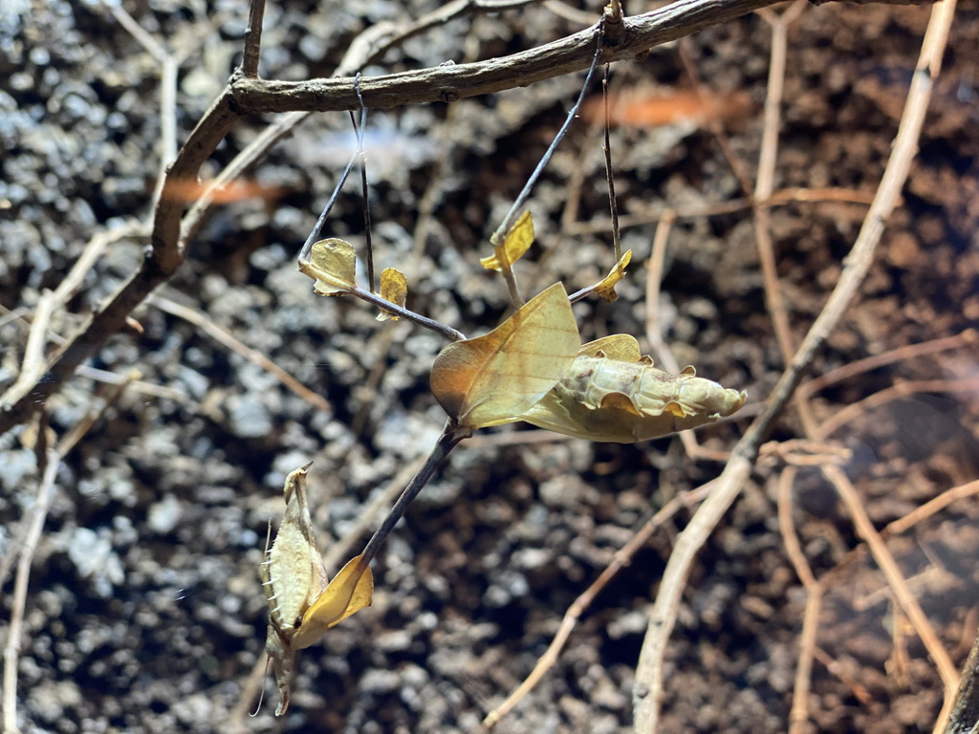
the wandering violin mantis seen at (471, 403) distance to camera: 0.154 metres.
